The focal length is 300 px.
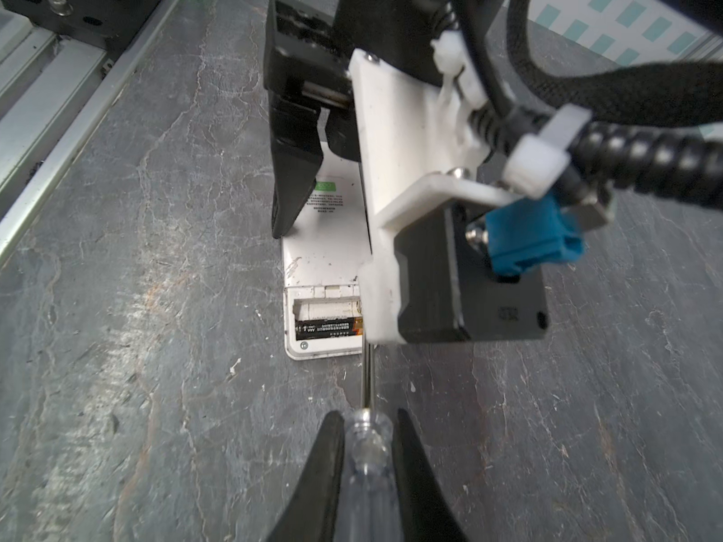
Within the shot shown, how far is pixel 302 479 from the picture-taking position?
0.06 metres

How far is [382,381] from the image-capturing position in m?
0.18

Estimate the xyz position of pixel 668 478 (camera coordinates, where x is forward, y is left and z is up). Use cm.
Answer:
(21.9, -22.0, -13.9)

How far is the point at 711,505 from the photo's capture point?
222 millimetres

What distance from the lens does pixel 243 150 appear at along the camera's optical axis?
8.40 inches

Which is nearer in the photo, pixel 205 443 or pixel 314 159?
pixel 314 159

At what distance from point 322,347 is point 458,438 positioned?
9.9cm

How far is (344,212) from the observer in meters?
0.20

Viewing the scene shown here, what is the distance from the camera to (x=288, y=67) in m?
0.10

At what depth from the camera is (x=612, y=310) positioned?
262 mm

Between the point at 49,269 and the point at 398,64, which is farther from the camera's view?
the point at 49,269

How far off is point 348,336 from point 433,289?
110 mm

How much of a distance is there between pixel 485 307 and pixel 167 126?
0.753ft

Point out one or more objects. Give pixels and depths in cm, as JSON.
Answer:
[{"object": "thin screwdriver", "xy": [367, 450], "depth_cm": 7.7}]

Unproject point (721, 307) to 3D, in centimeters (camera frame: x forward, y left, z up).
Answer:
(31.1, -37.6, -3.5)

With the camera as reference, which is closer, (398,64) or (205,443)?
(398,64)

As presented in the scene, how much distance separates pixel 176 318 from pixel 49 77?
0.569 ft

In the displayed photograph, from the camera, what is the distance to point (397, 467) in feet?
0.23
